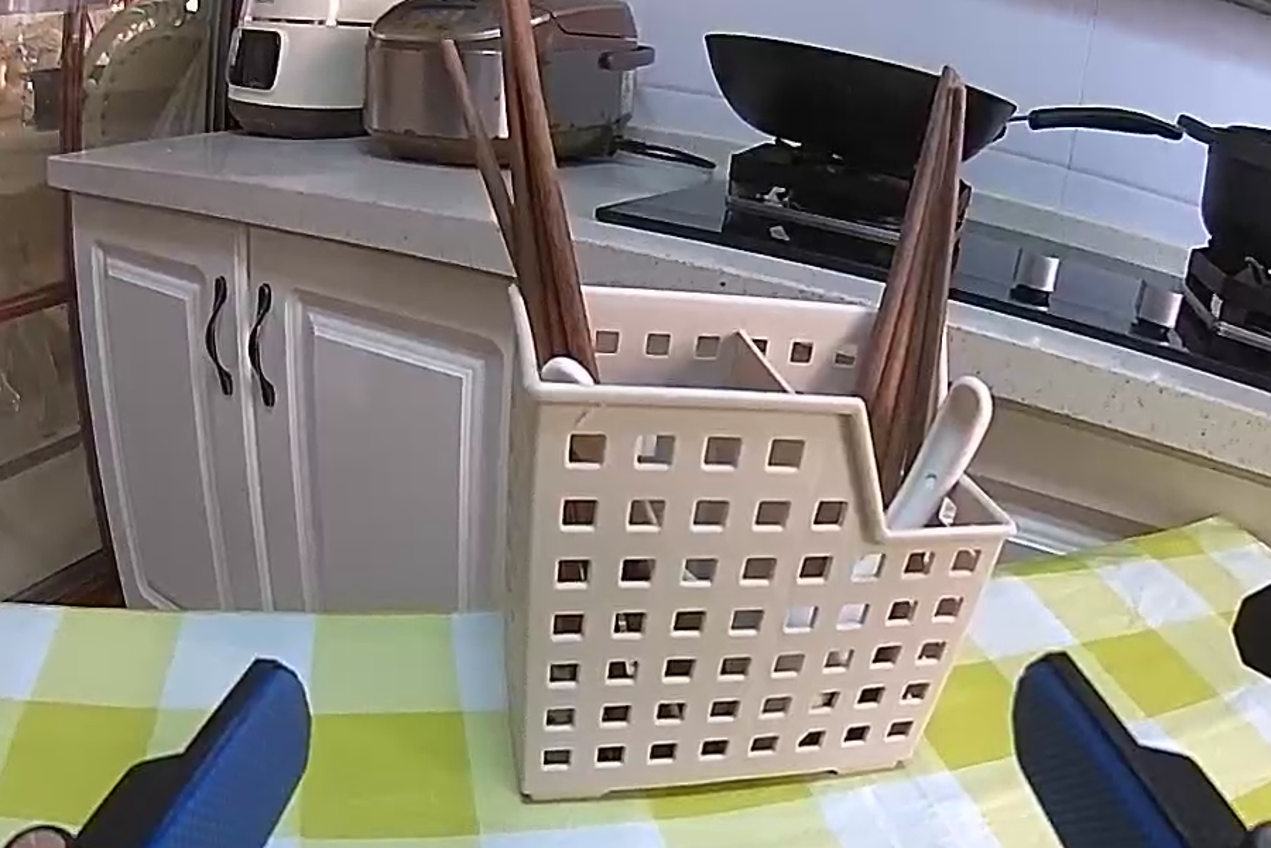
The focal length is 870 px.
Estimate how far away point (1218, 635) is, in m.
0.391
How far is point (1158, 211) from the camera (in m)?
0.954
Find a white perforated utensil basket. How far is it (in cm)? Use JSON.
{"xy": [716, 608], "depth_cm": 23.9}
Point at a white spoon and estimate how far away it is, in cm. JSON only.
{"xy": [959, 423], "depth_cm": 27.2}
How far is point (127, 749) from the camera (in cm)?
24.4
